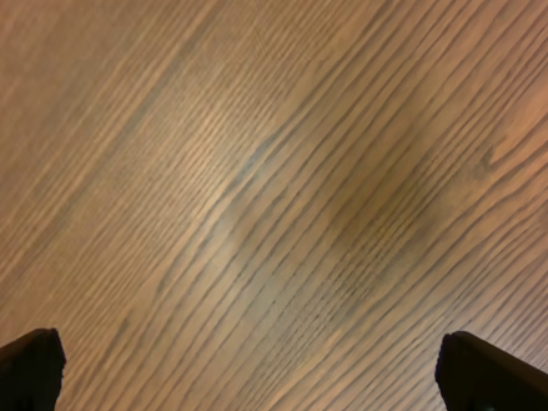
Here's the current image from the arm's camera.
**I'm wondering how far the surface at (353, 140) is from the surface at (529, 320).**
16.7 cm.

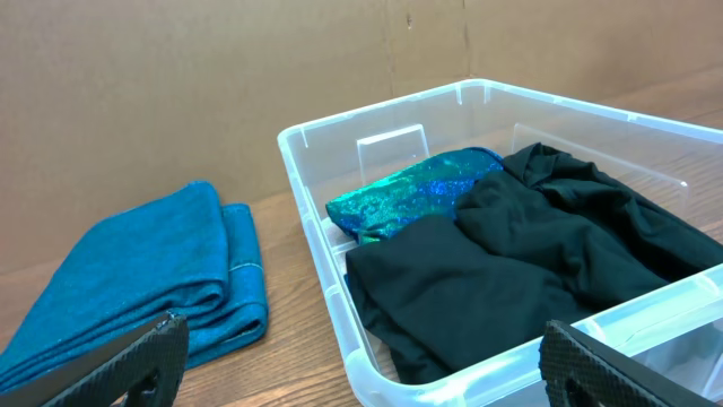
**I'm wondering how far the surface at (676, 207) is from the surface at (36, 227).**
77.1 cm.

